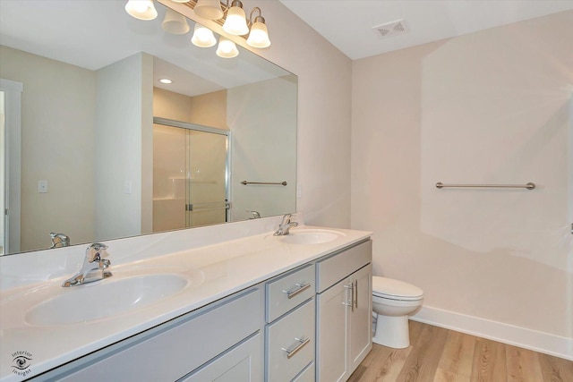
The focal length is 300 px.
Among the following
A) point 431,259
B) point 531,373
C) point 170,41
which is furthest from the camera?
point 431,259

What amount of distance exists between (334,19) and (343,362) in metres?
2.26

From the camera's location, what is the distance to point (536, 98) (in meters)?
2.13

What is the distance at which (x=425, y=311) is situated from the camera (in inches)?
101

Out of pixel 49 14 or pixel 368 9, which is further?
pixel 368 9

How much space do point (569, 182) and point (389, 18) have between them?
65.9 inches

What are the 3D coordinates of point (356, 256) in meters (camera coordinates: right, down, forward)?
(0.42, 0.39, 1.79)

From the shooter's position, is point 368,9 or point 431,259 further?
point 431,259

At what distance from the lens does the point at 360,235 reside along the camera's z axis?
187cm

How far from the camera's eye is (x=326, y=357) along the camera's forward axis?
1.48m

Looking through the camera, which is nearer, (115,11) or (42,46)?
(42,46)

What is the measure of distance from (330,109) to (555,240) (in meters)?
1.88

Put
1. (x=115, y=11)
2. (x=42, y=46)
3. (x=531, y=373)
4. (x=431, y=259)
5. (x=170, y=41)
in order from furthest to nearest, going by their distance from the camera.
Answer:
(x=431, y=259) > (x=531, y=373) > (x=170, y=41) > (x=115, y=11) > (x=42, y=46)

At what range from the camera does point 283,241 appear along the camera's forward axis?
1.79 m

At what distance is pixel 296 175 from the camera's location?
2.19 m

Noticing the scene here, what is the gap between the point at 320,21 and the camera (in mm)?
2205

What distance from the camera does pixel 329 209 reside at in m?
2.58

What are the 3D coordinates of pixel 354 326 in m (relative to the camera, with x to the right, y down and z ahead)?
(0.40, 0.80, 1.77)

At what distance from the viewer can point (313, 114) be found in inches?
92.7

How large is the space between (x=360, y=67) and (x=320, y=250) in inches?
83.0

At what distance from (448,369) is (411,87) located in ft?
7.05

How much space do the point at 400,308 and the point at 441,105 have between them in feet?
5.40

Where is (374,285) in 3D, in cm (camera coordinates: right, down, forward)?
(66, 72, 226)
